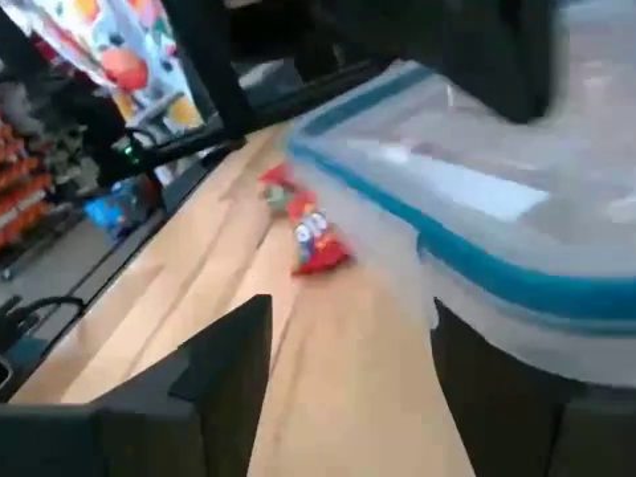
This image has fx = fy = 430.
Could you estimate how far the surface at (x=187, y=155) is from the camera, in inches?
24.4
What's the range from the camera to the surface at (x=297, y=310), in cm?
22.3
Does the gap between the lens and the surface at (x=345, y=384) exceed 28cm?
No.
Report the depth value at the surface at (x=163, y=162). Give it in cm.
64.1
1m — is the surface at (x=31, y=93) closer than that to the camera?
Yes.
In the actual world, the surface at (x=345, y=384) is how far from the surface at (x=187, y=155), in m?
0.523
